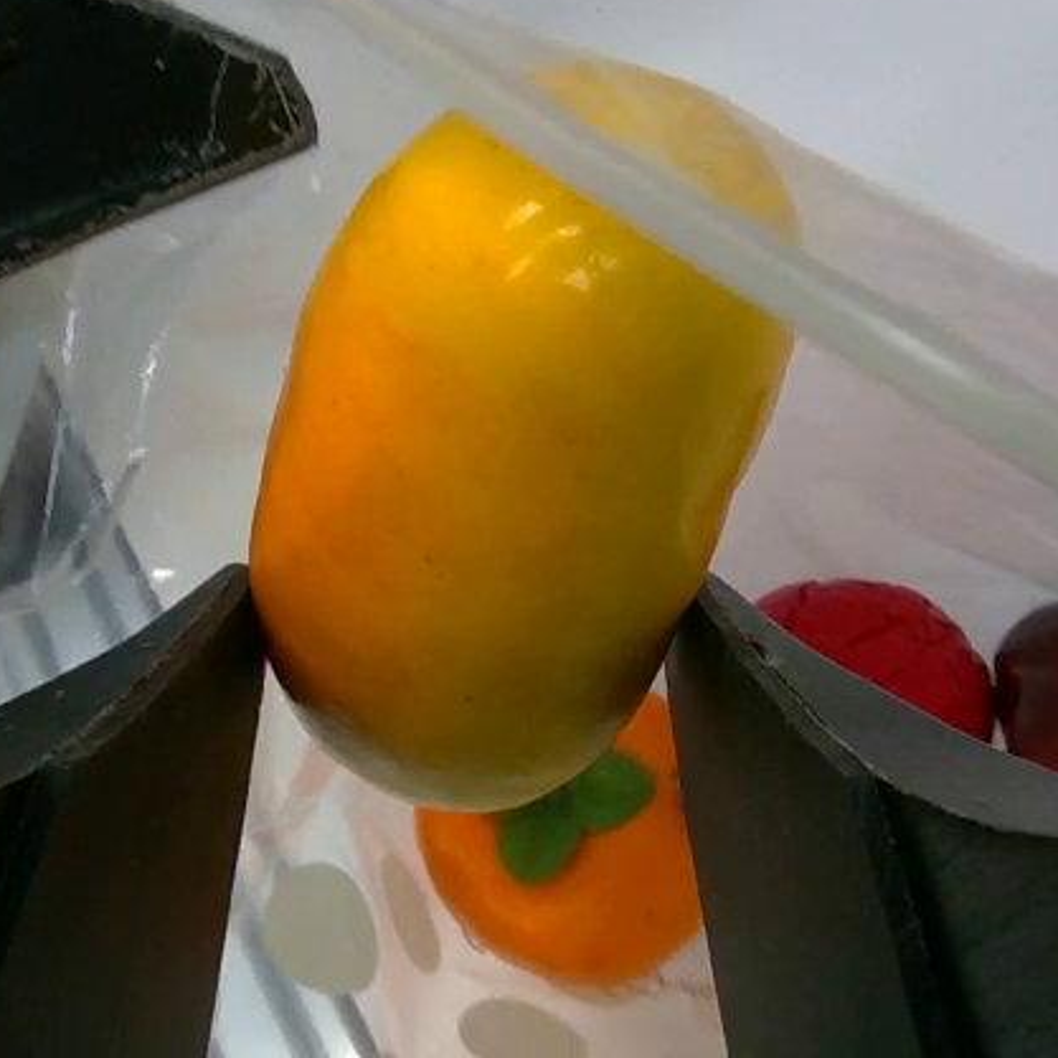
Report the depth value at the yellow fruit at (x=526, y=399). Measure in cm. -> 9.6 cm
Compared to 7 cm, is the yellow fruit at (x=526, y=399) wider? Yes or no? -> No
